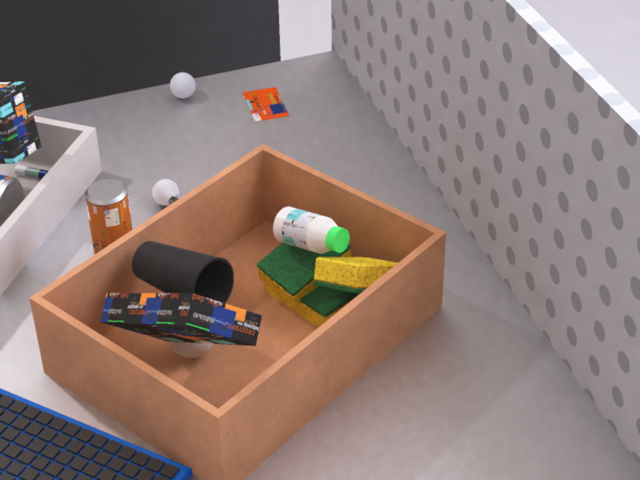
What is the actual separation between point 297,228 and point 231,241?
182 mm

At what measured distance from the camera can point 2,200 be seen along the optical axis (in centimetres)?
178.8

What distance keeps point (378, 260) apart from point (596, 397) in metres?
0.317

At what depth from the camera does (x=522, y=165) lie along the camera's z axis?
5.260 feet

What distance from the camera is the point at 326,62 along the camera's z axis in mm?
2167

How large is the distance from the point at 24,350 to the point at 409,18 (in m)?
0.685

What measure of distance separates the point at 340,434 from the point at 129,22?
1.157 m

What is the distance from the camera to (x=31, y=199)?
176.5 cm

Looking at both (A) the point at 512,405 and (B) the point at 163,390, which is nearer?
(B) the point at 163,390

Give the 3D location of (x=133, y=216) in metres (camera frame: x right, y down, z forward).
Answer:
(-0.259, -0.033, 1.856)

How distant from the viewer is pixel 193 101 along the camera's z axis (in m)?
2.084

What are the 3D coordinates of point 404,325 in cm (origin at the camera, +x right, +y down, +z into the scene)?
(10.3, 10.4, 163.8)

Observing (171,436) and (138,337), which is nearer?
(171,436)

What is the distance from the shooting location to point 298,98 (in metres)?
2.085

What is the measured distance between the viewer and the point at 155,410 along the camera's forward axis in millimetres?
1473

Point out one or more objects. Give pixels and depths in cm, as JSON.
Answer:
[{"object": "card", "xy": [266, 104], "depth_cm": 207.2}, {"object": "ball", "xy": [182, 85], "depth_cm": 206.3}]

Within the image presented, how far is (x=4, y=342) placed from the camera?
5.448ft

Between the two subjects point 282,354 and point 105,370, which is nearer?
point 105,370
